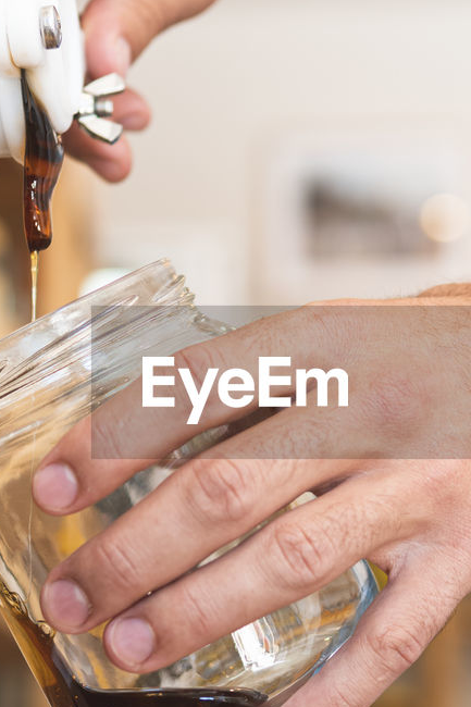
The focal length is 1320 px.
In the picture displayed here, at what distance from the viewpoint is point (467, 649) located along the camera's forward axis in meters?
3.56

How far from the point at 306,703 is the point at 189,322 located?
0.14m

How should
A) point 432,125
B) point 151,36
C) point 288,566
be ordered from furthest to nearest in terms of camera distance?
point 432,125, point 151,36, point 288,566

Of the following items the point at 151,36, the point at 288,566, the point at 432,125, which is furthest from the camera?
the point at 432,125

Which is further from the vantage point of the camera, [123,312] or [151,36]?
[151,36]

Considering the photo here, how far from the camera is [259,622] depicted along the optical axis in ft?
1.37

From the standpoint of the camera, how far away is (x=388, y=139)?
144 inches

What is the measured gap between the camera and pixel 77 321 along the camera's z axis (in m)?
0.43

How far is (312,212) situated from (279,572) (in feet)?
10.7

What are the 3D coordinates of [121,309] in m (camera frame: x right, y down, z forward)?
(-0.04, -0.01, 0.43)

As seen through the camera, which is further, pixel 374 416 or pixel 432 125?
pixel 432 125

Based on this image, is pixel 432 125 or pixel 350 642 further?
pixel 432 125

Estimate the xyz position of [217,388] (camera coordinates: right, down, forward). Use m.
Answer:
(-0.01, 0.01, 0.39)

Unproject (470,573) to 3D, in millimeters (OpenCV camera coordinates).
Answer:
(76, 71, 425)

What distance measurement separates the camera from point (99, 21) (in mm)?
627

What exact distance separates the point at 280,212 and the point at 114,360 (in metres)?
3.21

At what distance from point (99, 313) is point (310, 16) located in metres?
3.49

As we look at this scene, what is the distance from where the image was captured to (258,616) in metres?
0.39

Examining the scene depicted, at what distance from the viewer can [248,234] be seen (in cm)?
364

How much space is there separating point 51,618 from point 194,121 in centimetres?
338

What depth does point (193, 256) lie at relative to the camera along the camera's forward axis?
3.53 meters

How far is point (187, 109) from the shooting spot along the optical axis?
3.70 m

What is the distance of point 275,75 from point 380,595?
11.3ft
